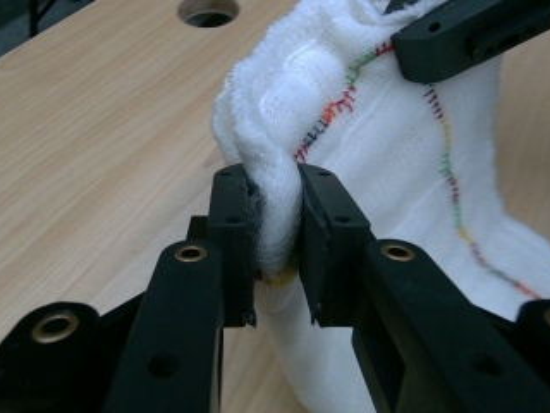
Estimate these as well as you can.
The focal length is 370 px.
[request] Tell me which of the surface at (x=492, y=341) and the surface at (x=279, y=248) is more distant from the lens.
[A] the surface at (x=279, y=248) [B] the surface at (x=492, y=341)
[reply] [A]
[request] Tell me which of the surface at (x=325, y=52) and the surface at (x=164, y=69) is more distant from the lens.
[A] the surface at (x=164, y=69) [B] the surface at (x=325, y=52)
[reply] [A]
[request] Tell me which of the surface at (x=48, y=314) and the surface at (x=263, y=114) is more distant from the lens.
[A] the surface at (x=263, y=114) [B] the surface at (x=48, y=314)
[reply] [A]
[request] The surface at (x=102, y=217): less than 130 mm from camera?
[A] No [B] Yes
[reply] [A]
[request] Estimate, in the real 3D scene, the distance from the surface at (x=325, y=52) to the surface at (x=102, y=217).
[A] 283 mm [B] 402 mm [C] 199 mm [D] 140 mm
[reply] [D]
[request] What's the length of the vector from the surface at (x=279, y=248) to the surface at (x=48, y=314)?
[A] 16 mm [B] 8 mm [C] 54 mm [D] 29 mm
[reply] [C]
